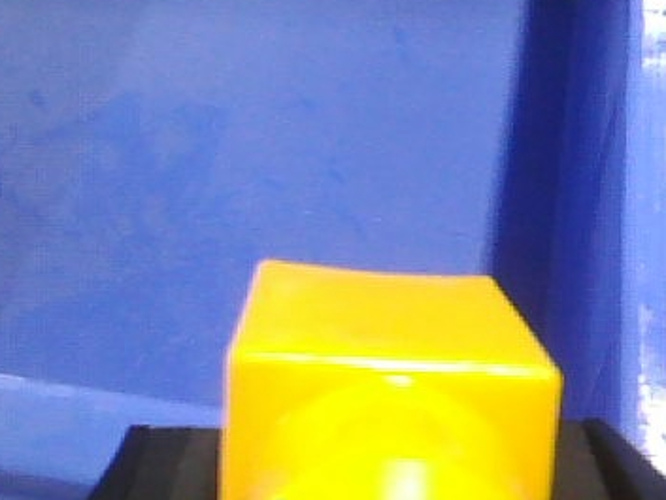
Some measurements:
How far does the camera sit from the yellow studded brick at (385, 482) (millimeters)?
Maybe 76 mm.
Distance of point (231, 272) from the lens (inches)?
Maybe 15.2 in.
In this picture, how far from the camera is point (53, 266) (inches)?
15.6 in or so.
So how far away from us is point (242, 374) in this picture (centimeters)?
I'd estimate 8.9 cm.
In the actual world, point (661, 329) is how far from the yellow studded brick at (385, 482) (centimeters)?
10.4 cm
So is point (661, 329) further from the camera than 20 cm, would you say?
No
